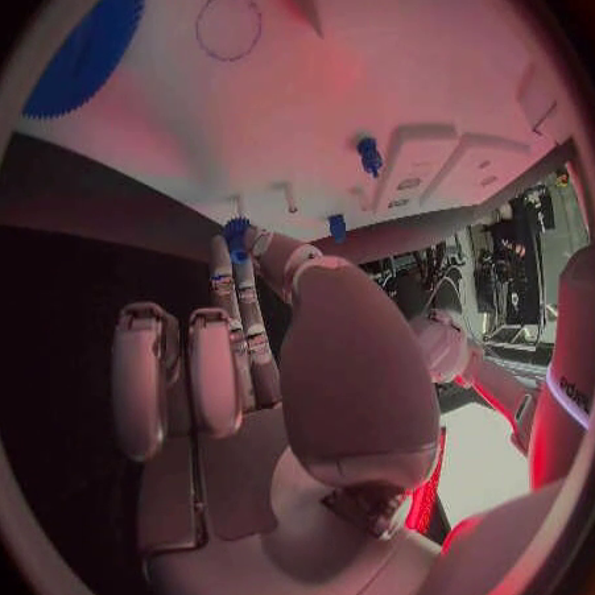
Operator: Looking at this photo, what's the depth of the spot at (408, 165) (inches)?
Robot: About 4.6 in.
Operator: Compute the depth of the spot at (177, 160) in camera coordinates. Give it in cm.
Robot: About 7.9 cm.
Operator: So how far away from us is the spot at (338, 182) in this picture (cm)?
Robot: About 14.7 cm.
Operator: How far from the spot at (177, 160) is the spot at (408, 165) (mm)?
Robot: About 169 mm.
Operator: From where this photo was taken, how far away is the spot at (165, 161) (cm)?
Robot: About 7.5 cm.
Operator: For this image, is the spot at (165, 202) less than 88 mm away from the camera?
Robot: No.
